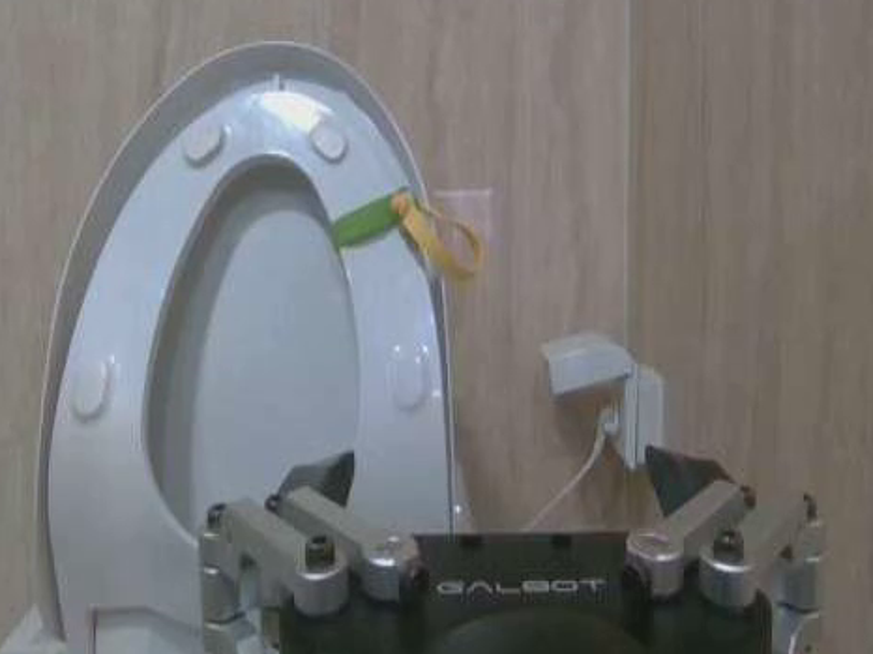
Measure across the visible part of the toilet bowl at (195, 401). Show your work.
True size ≈ 38.4 cm
Edges: (48, 363), (455, 470)
Size in pixels = √((455 − 48)² + (470 − 363)²) = 421 px
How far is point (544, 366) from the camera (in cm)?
96.4
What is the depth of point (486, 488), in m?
0.959
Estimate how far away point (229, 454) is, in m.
0.626
